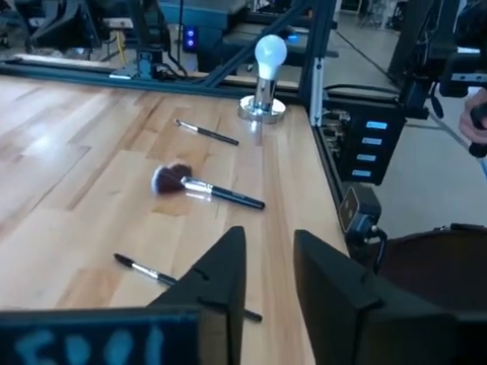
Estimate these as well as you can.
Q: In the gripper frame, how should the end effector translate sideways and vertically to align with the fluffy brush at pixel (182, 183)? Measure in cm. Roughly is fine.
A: 9 cm to the left, 9 cm down
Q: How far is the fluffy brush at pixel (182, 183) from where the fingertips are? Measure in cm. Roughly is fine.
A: about 33 cm
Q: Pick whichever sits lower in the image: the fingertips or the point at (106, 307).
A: the point at (106, 307)
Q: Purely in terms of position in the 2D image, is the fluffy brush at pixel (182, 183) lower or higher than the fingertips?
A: higher
